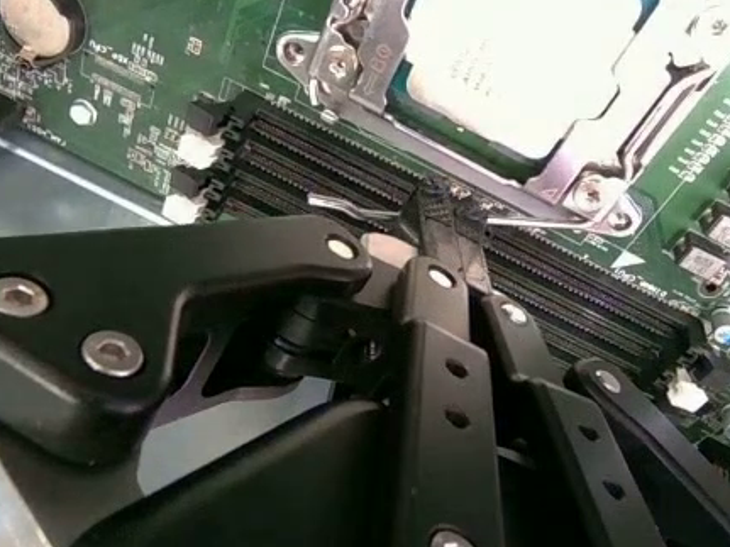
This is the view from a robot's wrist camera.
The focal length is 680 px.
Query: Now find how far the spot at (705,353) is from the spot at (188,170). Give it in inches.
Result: 5.7
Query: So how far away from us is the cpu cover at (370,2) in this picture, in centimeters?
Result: 15.2
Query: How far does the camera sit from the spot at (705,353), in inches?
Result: 6.9
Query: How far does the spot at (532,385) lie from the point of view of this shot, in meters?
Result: 0.100
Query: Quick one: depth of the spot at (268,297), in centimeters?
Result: 9.8
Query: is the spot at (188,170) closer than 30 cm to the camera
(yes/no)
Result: yes
